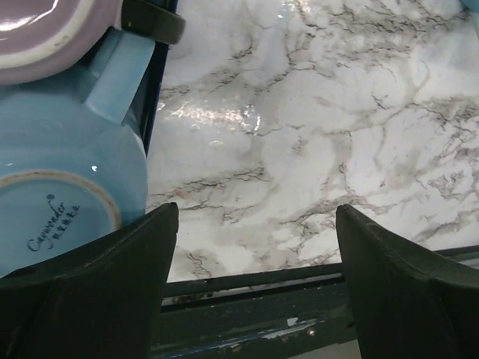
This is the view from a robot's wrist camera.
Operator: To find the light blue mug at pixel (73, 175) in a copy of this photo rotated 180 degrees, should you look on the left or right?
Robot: right
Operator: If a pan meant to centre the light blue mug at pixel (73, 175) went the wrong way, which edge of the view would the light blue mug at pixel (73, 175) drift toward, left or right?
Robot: left
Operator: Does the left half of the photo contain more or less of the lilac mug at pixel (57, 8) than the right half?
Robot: more
